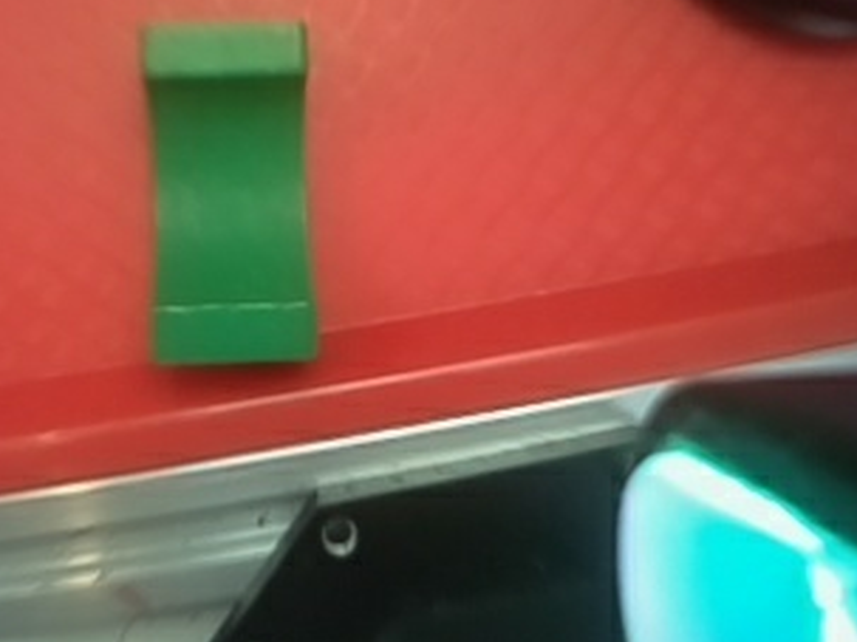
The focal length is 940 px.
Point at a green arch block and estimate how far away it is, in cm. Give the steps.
Position in the image: (230, 196)
Opposite edges: (224, 24), (237, 363)
Apparent size = sqrt((237 - 224)^2 + (363 - 24)^2) = 339 px
Real size ≈ 6.2 cm
Depth = focal length * real size / apparent size = 940 * 6.2 / 339 = 17.2 cm
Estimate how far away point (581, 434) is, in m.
0.180
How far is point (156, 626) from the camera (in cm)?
18.6
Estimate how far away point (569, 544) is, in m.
0.177
